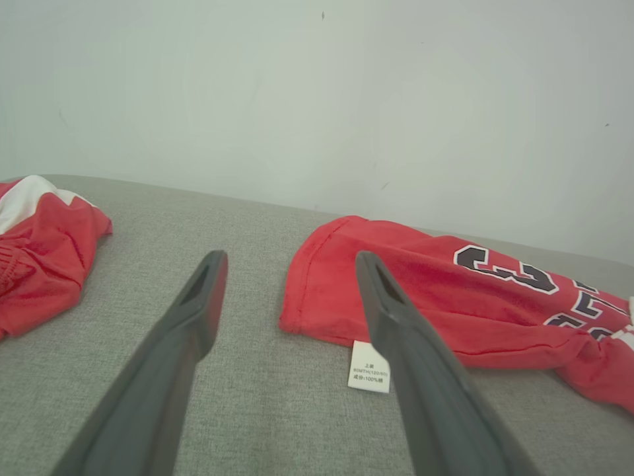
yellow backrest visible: 0
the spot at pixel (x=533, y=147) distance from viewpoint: 65.3 cm
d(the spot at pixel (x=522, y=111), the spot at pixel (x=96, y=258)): 71.0 cm
